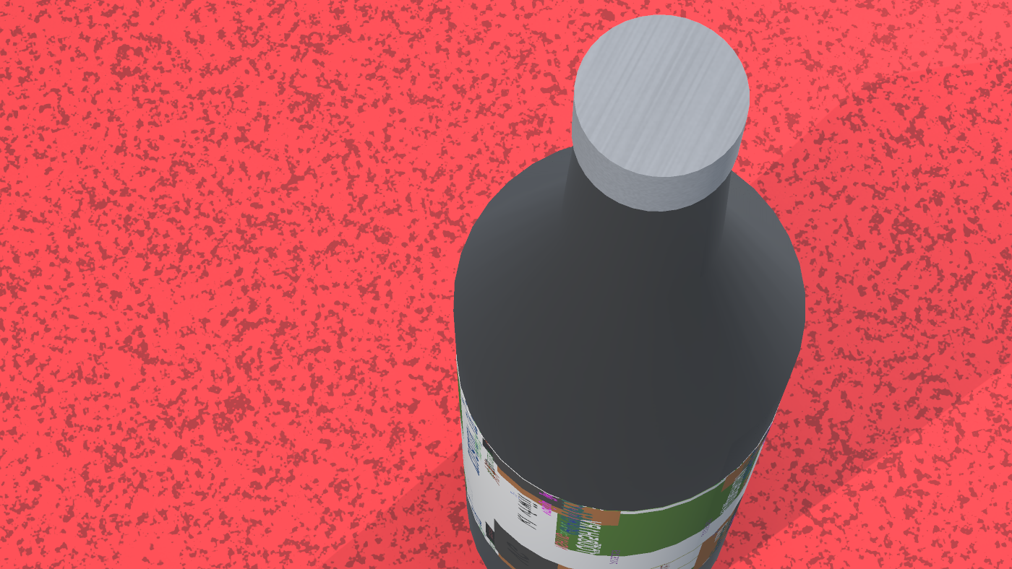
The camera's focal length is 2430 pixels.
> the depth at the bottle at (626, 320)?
About 0.475m
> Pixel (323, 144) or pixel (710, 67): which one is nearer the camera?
Pixel (710, 67)
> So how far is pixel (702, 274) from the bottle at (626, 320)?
About 0.018m
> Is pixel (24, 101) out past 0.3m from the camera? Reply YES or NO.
YES
